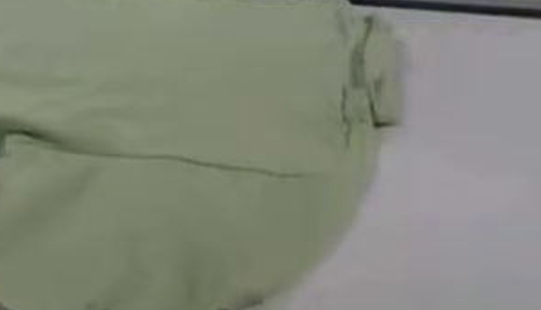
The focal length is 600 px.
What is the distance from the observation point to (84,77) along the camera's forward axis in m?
0.45

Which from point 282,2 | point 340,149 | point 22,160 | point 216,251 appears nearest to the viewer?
point 216,251

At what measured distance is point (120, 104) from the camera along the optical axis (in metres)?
0.41

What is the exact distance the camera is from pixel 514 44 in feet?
1.96

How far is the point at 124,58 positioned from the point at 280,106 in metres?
0.15

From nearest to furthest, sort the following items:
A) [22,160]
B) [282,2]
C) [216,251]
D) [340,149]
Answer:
[216,251], [22,160], [340,149], [282,2]

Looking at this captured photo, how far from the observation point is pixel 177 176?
0.33 metres

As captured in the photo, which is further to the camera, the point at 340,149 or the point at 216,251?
the point at 340,149

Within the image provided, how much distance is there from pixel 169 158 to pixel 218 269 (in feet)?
0.34

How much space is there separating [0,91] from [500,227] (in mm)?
330

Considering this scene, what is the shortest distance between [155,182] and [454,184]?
0.567ft

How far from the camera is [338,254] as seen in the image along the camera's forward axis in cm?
30.0

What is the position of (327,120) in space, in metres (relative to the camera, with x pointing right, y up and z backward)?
(0.036, 0.022, -0.421)

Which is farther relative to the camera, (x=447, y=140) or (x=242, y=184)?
(x=447, y=140)

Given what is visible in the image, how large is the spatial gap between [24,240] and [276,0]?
449 millimetres

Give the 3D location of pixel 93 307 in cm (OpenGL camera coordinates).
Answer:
(-7.1, -6.2, -23.2)

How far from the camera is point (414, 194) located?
356 millimetres

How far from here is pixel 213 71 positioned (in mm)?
481

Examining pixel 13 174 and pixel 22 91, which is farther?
pixel 22 91

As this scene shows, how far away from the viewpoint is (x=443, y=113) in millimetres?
456

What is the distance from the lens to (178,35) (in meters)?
0.55

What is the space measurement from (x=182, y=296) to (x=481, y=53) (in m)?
0.42

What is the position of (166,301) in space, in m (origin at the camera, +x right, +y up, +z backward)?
(-0.042, -0.059, -0.238)
